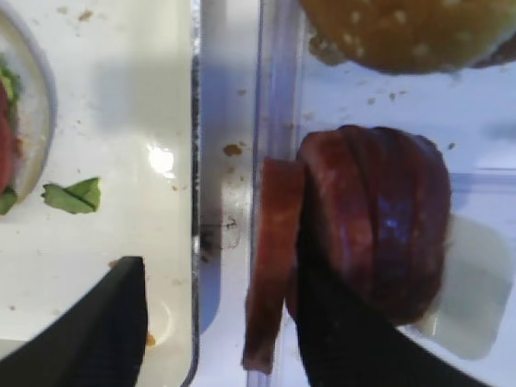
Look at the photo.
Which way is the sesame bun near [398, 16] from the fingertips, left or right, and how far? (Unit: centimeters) Right 3.4cm
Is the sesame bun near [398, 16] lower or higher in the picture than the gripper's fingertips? Higher
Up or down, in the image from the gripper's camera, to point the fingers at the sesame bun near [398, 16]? Up
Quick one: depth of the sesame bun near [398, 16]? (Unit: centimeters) 8.7cm
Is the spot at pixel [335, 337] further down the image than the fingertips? Yes
